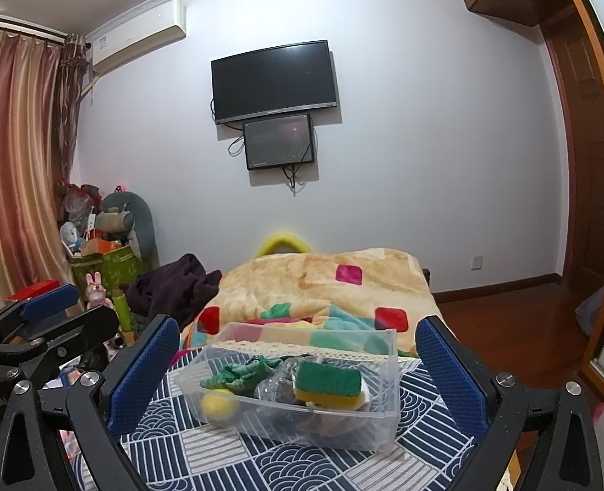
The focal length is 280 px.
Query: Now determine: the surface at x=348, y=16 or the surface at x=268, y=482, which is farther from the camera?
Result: The surface at x=348, y=16.
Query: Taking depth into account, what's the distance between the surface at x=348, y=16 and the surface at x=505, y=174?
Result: Approximately 1.41 metres.
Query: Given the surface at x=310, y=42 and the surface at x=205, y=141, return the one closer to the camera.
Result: The surface at x=310, y=42.
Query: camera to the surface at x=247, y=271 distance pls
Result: Approximately 0.97 metres.
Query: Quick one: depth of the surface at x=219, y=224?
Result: Approximately 1.73 metres.
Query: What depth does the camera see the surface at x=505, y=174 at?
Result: Approximately 1.45 metres.
